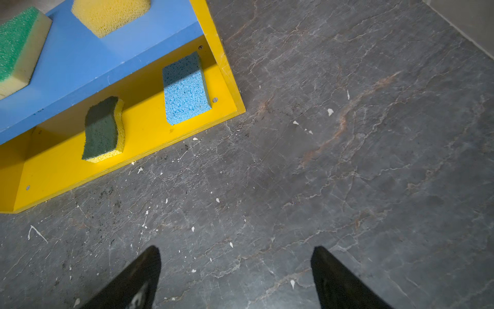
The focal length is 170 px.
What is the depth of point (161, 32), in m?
0.162
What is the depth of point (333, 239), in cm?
19.5
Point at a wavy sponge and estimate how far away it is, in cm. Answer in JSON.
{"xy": [105, 133], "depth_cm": 30.4}
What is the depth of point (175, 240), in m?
0.243
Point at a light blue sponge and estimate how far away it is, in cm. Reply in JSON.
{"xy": [186, 91], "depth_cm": 29.6}
